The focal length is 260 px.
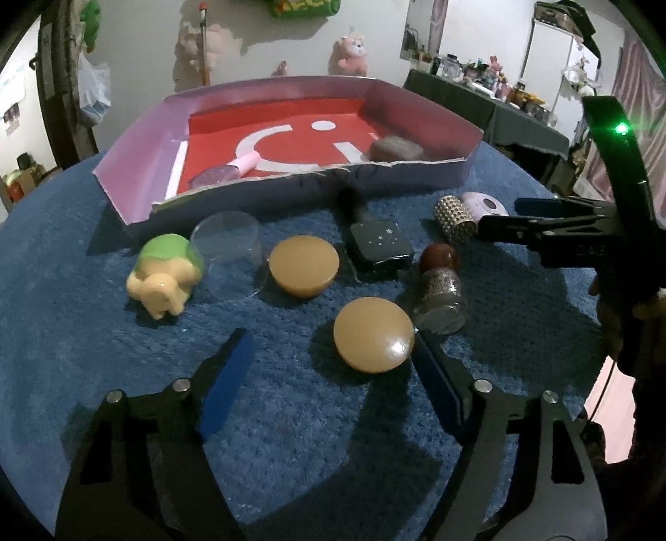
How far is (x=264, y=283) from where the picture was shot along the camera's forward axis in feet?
0.470

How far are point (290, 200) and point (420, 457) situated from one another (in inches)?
6.82

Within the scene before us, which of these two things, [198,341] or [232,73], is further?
[232,73]

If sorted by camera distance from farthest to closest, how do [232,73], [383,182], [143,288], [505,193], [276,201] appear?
[232,73] > [505,193] > [383,182] > [276,201] > [143,288]

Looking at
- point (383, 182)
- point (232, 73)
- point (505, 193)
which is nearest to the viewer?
point (383, 182)

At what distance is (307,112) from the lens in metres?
0.318

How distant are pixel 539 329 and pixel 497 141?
1.236 meters

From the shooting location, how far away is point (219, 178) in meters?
0.173

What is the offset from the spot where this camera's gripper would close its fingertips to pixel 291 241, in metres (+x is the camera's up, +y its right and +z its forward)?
(0.048, -0.022, 0.014)

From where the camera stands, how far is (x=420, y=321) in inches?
4.79

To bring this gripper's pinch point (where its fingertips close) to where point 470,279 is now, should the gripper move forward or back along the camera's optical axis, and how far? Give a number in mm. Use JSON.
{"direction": "forward", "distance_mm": 28}

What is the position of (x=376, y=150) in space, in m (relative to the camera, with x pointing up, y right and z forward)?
(0.118, 0.047, 0.241)

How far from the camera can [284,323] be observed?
0.421 feet

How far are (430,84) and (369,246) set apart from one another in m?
1.478

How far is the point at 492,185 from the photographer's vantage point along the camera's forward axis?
261 millimetres

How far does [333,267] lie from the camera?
0.446 ft

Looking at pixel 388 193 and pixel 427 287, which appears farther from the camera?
pixel 388 193

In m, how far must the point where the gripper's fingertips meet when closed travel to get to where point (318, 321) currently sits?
0.008

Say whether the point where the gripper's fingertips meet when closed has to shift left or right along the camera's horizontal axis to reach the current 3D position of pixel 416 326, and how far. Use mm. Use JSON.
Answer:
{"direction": "right", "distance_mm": 44}

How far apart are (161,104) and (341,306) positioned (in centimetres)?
32.3

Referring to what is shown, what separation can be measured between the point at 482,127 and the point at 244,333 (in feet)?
4.156

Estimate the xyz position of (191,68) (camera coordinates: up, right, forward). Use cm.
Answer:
(94.8, -67.0, 81.7)

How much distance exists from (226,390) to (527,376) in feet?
0.531

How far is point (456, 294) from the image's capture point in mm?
118

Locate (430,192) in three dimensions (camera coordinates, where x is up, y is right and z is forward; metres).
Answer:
(0.069, 0.094, 0.224)

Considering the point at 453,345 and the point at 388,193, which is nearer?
the point at 453,345

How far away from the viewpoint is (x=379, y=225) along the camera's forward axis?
0.509 feet
